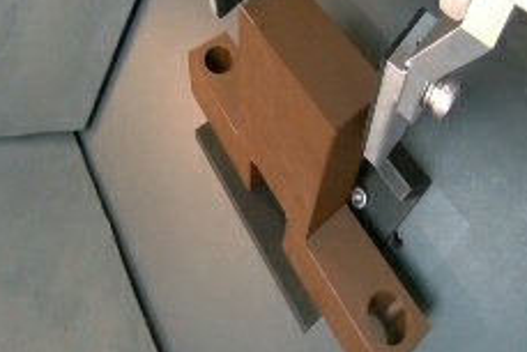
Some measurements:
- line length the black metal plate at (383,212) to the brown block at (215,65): 13.1 centimeters
